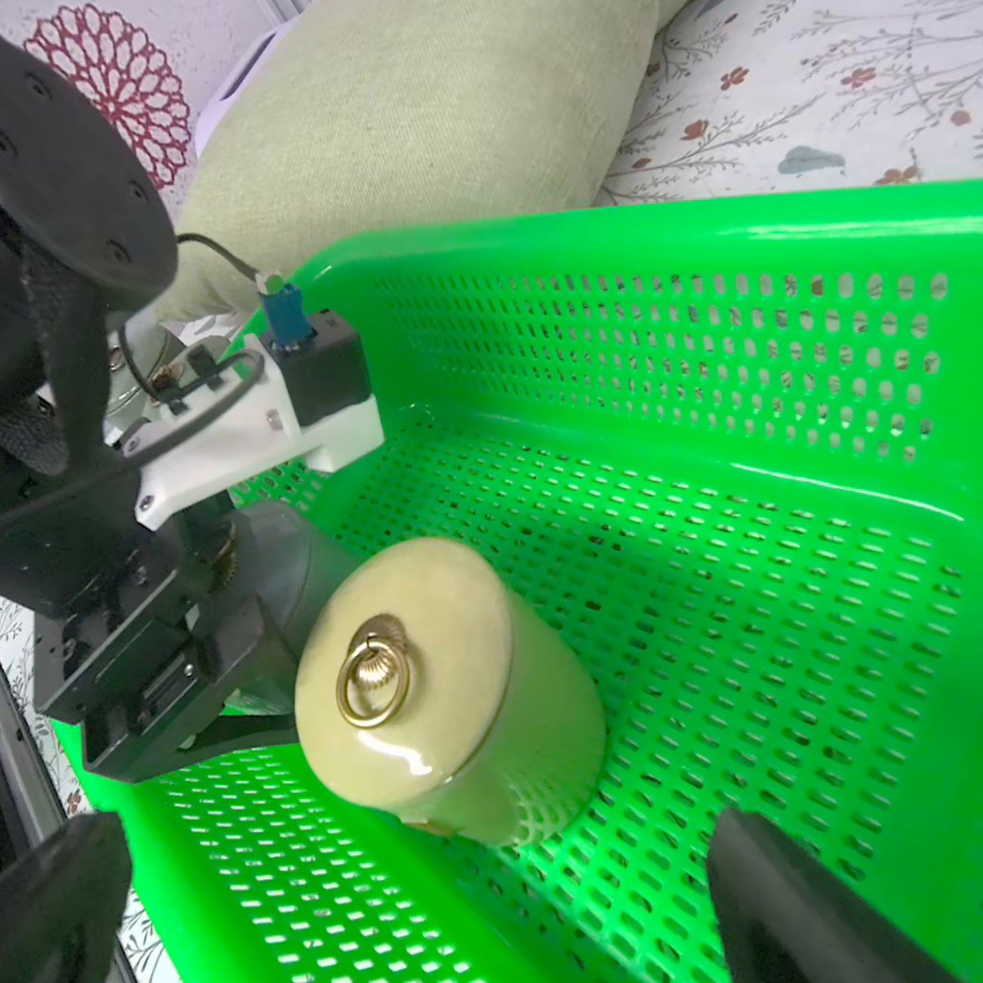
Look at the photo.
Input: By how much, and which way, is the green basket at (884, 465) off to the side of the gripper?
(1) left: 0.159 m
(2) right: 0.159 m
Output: 2
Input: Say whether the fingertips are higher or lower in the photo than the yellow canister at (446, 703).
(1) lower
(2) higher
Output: 1
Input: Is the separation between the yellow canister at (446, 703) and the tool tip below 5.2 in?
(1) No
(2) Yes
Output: 2
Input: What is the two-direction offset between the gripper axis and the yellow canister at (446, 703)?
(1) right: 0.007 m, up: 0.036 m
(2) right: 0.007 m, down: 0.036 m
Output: 2
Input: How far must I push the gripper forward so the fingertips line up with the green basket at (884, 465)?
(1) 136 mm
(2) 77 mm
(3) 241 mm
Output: 1
